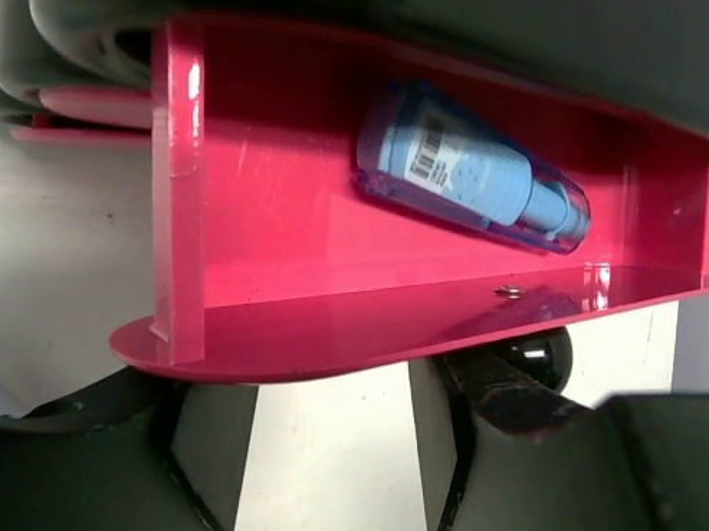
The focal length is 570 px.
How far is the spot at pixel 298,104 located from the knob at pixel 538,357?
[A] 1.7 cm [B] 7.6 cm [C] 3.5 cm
[B]
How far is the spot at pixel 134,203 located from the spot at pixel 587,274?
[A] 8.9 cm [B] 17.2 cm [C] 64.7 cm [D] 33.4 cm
[B]
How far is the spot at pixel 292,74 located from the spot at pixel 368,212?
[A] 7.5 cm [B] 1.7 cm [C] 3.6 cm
[C]
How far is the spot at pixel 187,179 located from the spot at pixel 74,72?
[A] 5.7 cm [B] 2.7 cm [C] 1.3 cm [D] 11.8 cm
[A]
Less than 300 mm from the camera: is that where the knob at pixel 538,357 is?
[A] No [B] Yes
[B]
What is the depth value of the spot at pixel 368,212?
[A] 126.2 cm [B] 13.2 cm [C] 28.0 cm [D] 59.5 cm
[B]
